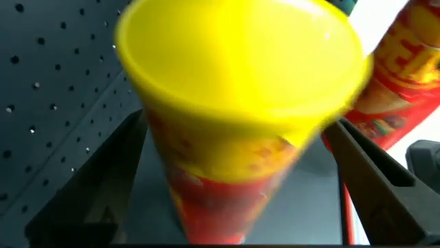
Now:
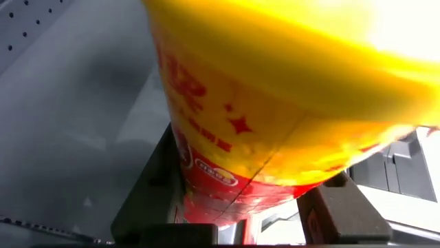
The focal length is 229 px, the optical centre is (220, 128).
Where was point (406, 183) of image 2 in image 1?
out of view
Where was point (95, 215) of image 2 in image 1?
out of view
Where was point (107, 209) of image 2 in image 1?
out of view
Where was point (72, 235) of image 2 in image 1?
out of view
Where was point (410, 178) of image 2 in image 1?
out of view
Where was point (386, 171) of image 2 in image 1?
out of view
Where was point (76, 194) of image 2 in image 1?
out of view
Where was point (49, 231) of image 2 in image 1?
out of view
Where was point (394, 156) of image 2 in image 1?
out of view
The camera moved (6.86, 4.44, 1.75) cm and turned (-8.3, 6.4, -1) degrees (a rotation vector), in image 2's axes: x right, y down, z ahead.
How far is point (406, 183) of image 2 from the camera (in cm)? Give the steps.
In image 1: out of view, so can't triangulate
Depth ≈ 39.6 cm
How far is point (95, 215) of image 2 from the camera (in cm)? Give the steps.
In image 1: out of view, so can't triangulate
Depth ≈ 19.2 cm
